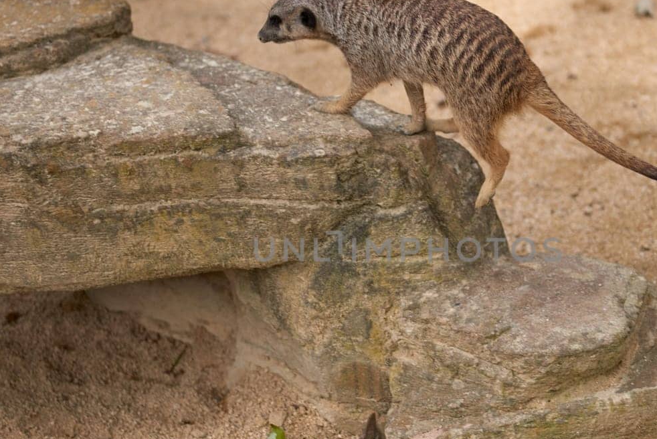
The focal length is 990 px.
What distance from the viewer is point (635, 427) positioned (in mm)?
2497

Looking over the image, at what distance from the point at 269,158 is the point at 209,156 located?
147mm

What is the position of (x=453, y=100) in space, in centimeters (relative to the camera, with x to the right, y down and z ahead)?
(33, -31, 260)

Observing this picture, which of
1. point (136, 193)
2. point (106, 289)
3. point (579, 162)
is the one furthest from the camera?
point (579, 162)

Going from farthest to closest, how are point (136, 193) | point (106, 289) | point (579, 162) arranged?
point (579, 162)
point (106, 289)
point (136, 193)

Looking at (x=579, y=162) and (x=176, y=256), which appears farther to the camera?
(x=579, y=162)

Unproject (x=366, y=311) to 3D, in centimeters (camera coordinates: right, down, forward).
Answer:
(10, 25, 268)

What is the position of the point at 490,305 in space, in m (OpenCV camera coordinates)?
(0.43, 0.23, 2.61)

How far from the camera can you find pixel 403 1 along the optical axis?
271cm

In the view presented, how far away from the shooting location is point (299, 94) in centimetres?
291

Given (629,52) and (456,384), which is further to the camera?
(629,52)

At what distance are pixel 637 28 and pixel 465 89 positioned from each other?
8.89ft

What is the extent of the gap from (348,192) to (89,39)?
1.00 metres

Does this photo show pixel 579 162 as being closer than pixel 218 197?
No

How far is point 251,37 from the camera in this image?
5218mm

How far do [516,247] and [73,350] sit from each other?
1.62 meters

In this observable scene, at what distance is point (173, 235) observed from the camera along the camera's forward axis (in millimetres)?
2585

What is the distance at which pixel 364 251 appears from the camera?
8.73 feet

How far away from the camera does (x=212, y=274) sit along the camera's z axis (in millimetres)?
3118

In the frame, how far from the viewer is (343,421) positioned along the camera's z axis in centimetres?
284

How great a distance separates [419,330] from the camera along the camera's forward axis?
8.59 feet

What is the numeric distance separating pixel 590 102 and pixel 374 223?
2.17 metres

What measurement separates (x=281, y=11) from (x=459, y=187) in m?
0.70
